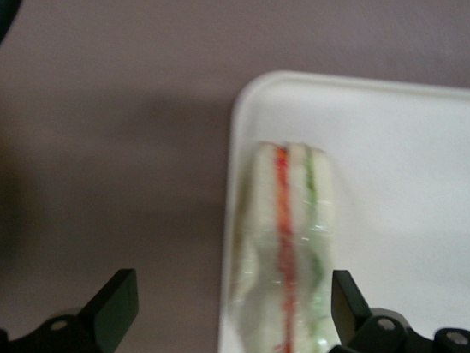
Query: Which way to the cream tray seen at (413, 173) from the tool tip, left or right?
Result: right
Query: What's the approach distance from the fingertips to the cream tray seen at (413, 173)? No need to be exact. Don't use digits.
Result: seventy-four millimetres
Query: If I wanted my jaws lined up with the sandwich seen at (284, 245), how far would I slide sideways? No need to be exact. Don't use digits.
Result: twenty-five millimetres to the right
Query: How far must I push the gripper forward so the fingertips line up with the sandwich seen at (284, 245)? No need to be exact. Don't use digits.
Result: eighteen millimetres
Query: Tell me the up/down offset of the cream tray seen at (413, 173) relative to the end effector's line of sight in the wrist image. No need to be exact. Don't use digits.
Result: thirty-seven millimetres up
